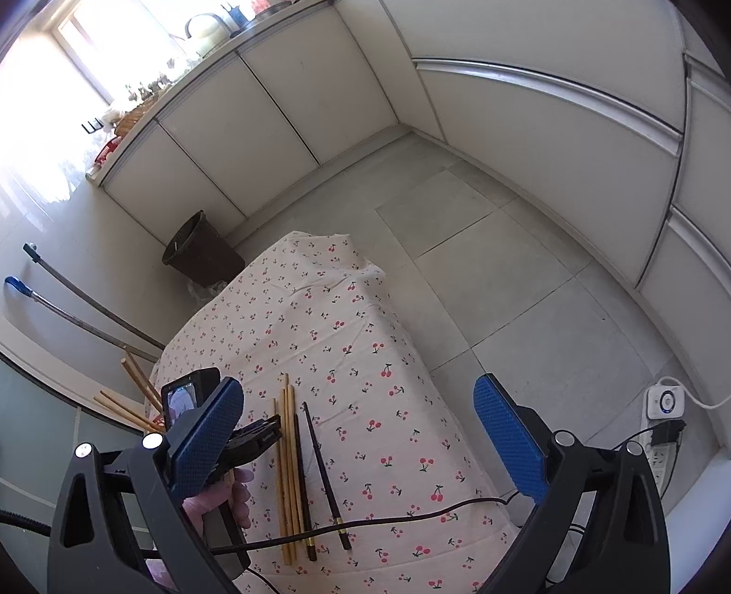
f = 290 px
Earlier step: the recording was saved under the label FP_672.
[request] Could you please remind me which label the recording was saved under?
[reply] It was FP_672.
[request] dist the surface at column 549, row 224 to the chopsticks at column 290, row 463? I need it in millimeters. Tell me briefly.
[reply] Looks like 761 mm.
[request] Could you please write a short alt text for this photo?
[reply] A gripper's view of a kitchen, with thin sticks lying on a patterned cloth and a second handheld device nearby.
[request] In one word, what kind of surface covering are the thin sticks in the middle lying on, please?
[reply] Cloth
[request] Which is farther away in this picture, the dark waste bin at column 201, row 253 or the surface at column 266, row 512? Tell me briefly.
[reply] The dark waste bin at column 201, row 253 is more distant.
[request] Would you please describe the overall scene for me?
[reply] This is a kitchen with pale cabinets and a grey tiled floor, seen from above at a tilted angle. Several light and dark sticks are laid out on a printed cloth, and a hand holds a black device beside them. The camera's own gripper, with blue pads, frames the lower part of the view.
